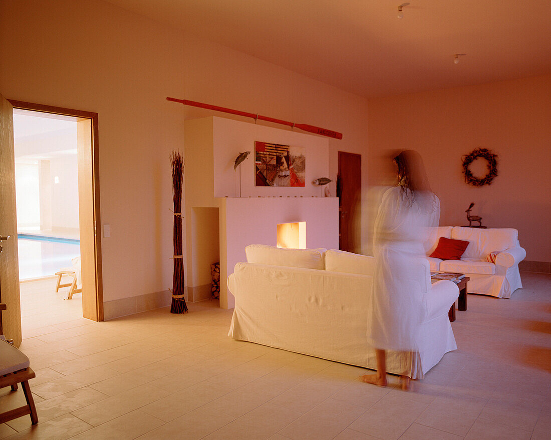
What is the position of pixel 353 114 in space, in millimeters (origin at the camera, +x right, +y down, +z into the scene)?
(1617, -2183, 9070)

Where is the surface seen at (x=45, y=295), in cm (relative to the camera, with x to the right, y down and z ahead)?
(-318, 104, 604)

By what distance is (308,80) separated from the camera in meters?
7.77

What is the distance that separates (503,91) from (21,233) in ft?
51.2

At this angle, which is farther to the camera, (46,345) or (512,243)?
(512,243)

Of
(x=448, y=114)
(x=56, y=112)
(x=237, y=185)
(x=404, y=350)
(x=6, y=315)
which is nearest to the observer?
(x=404, y=350)

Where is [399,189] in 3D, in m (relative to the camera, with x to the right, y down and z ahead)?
(0.83, -0.20, 2.92)

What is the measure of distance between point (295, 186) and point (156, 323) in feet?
10.1

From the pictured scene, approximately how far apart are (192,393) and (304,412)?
2.63 feet

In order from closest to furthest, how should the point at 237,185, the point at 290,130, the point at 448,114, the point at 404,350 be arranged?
the point at 404,350 < the point at 237,185 < the point at 290,130 < the point at 448,114

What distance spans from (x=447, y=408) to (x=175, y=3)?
4608 millimetres

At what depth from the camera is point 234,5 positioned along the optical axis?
15.7 feet

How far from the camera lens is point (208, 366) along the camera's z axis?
3.47 metres

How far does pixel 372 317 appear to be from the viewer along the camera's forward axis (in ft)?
10.0

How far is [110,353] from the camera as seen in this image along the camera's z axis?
381 centimetres

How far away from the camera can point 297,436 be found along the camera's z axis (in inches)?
96.0

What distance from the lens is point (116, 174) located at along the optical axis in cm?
491

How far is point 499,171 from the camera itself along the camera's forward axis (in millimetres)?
8125

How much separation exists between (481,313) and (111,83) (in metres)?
4.90

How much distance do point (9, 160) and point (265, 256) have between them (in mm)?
2448

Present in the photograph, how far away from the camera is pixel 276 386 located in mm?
3100

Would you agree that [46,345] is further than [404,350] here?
Yes

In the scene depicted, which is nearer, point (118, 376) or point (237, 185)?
point (118, 376)
